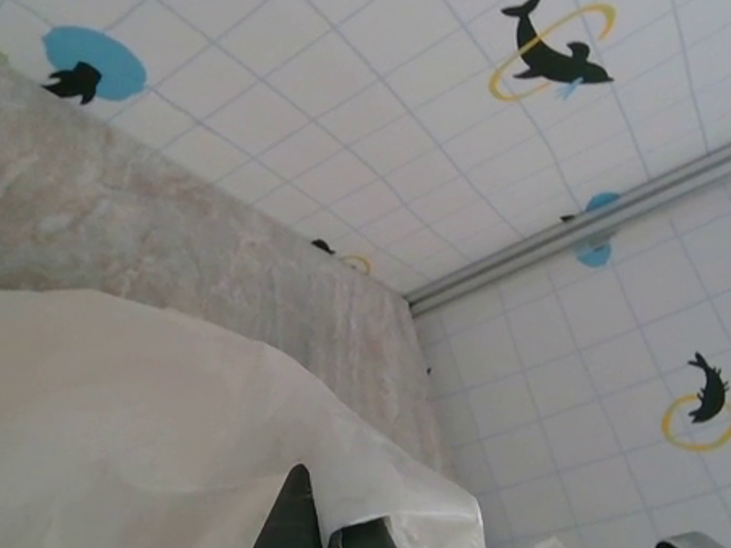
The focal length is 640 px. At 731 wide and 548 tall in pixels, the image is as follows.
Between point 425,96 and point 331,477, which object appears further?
point 425,96

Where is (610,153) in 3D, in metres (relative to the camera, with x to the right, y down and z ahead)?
(0.298, -0.147, 0.800)

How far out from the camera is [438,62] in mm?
599

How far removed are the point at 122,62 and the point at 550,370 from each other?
2.196 ft

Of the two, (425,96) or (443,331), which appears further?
(443,331)

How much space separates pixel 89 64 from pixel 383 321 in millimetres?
492

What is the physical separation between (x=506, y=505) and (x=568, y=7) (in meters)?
0.613

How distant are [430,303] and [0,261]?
0.698 metres

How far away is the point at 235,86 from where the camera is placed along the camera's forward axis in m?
0.561

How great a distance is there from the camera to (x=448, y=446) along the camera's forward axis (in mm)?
865

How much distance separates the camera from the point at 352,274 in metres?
0.838

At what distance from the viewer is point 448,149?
720 millimetres

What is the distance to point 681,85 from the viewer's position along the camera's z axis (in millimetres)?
721

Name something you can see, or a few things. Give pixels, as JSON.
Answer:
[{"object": "bag", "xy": [89, 453]}]

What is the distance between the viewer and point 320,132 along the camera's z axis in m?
0.643

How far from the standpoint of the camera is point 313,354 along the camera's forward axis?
66.6 cm

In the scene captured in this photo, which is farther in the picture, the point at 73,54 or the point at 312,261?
the point at 312,261

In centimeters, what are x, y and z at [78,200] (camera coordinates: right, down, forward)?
(-21.6, -5.6, 46.3)
